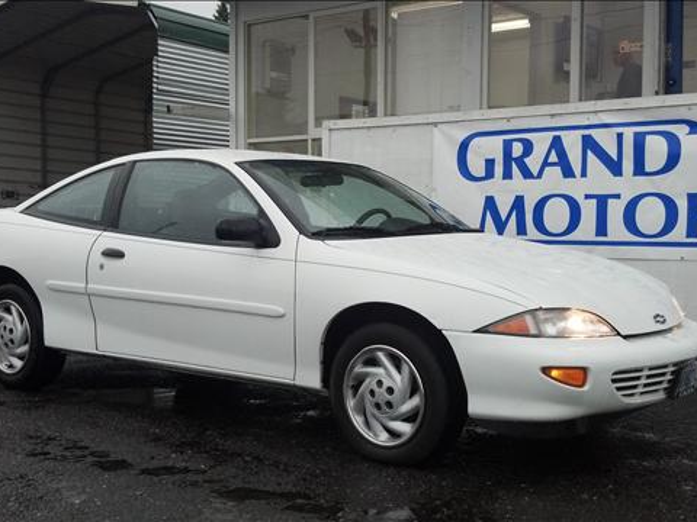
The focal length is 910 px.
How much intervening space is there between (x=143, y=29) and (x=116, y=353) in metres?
10.6

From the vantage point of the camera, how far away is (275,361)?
444 cm

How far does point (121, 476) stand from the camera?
160 inches

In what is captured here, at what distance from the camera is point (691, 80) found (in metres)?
8.98

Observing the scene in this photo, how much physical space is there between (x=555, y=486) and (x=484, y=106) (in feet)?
21.5

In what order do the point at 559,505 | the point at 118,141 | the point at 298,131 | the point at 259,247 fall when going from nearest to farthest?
the point at 559,505 < the point at 259,247 < the point at 298,131 < the point at 118,141

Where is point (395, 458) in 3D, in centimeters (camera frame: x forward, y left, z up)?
(400, -21, -87)

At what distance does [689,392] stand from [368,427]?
1.47m

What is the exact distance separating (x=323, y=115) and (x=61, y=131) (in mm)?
8129

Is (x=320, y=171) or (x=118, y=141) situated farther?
(x=118, y=141)

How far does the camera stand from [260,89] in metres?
11.8

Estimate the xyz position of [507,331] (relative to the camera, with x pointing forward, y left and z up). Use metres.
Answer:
(3.73, -0.66, -0.29)

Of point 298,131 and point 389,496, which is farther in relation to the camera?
point 298,131

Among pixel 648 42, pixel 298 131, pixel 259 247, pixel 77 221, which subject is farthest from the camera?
pixel 298 131

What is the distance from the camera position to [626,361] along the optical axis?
369 cm

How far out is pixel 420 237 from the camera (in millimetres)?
4637

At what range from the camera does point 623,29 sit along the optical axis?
8.94 m

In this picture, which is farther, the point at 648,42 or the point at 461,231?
the point at 648,42

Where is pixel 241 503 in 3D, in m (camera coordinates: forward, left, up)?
(3.68, 0.43, -0.98)

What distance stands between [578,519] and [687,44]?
272 inches

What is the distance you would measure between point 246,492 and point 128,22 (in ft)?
38.4

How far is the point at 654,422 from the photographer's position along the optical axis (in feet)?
16.2

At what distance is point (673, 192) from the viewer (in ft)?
19.7
